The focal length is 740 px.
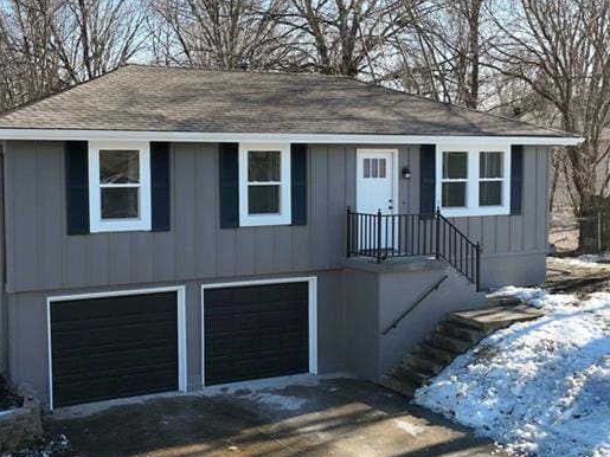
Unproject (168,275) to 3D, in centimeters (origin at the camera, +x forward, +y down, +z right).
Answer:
(1104, 70, -204)

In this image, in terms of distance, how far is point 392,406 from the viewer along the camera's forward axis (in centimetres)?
1063

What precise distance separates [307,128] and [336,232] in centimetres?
184

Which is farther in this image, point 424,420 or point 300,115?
point 300,115

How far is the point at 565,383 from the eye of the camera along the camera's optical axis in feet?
32.1

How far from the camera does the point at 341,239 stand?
12.5 meters

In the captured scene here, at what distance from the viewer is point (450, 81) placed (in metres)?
25.9

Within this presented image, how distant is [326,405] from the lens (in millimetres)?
10696

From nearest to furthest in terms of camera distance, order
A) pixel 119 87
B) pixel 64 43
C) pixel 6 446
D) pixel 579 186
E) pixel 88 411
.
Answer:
pixel 6 446 < pixel 88 411 < pixel 119 87 < pixel 579 186 < pixel 64 43

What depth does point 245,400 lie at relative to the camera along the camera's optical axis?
10928 mm

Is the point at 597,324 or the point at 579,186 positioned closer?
the point at 597,324

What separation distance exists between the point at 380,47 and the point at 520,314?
625 inches

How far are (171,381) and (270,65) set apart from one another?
52.5ft

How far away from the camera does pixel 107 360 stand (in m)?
10.9

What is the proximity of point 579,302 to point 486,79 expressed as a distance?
50.1 ft

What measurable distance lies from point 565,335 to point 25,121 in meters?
8.10

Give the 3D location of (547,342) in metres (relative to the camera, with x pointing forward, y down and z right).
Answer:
(10.71, 1.63, 3.45)

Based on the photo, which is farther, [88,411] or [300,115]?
[300,115]

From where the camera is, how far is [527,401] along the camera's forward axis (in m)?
9.70

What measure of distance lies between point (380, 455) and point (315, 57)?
1889 centimetres

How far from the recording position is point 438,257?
1242 cm

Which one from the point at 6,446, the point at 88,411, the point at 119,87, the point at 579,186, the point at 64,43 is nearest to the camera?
the point at 6,446

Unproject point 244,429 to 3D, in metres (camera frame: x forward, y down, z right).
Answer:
(9.62, 2.61, -0.79)
